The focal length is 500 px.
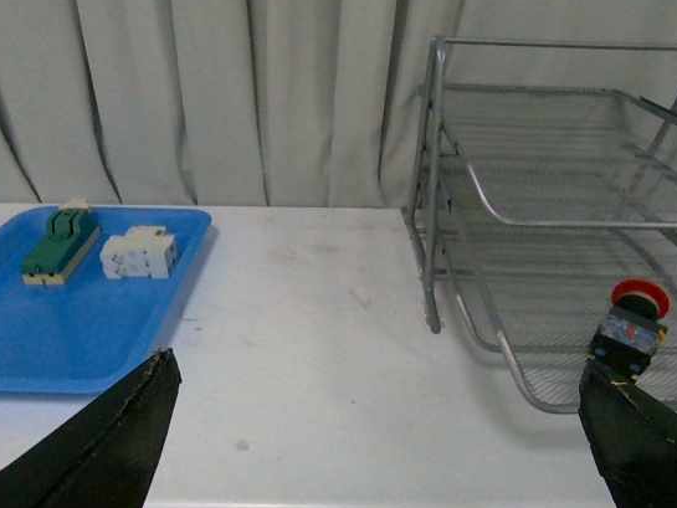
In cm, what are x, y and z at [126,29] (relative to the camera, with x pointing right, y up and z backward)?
(-26.1, 27.7, -59.8)

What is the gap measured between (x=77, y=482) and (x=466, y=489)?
35.3cm

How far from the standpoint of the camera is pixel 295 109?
0.659 metres

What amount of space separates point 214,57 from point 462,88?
316mm

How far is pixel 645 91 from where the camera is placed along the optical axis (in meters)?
0.636

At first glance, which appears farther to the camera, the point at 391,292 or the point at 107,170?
the point at 107,170

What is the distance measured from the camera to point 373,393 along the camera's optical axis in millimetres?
441

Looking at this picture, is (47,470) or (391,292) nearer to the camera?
(47,470)

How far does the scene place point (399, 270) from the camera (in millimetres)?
613

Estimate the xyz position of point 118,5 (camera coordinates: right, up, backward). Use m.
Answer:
(-0.264, 0.298, -0.582)

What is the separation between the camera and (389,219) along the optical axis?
727mm

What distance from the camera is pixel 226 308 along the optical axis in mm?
538

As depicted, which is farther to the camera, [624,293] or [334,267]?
[334,267]

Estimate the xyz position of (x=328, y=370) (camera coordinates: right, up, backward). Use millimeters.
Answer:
(-9, -109, -464)

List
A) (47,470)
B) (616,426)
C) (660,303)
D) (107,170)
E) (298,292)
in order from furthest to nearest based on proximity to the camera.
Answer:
(107,170) > (298,292) > (660,303) > (616,426) > (47,470)

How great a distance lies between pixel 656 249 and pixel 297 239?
0.439m

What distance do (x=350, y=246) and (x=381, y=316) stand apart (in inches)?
5.83

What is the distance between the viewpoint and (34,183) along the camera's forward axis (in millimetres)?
712

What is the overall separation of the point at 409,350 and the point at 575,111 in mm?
407

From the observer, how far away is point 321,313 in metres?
0.536

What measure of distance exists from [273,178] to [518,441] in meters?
0.473

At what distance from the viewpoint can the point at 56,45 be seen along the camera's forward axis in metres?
0.604

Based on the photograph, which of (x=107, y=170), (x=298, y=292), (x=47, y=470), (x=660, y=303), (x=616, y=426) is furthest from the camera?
(x=107, y=170)
